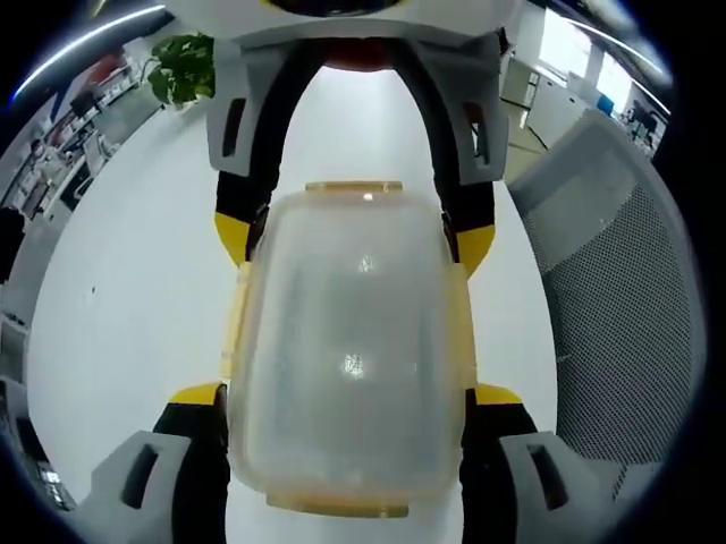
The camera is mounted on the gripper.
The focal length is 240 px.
The camera is separated from pixel (553, 266) by 21.9 centimetres.
Seen from the camera, of pixel (487, 163) and pixel (522, 180) the further one is pixel (522, 180).
Along the optical axis, pixel (412, 129) is offset behind pixel (222, 416) by 23.0 centimetres.
